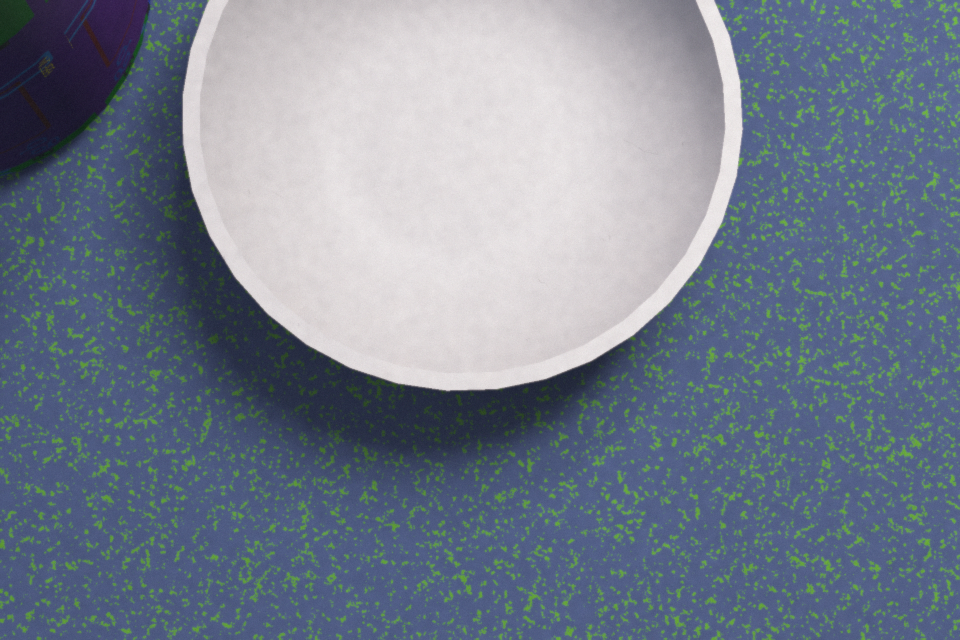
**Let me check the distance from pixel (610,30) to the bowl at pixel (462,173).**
1.5 inches

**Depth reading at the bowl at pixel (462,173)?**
16.0 inches

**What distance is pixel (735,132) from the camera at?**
15.1 inches

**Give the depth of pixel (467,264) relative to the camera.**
15.9 inches

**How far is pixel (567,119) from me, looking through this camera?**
16.1 inches

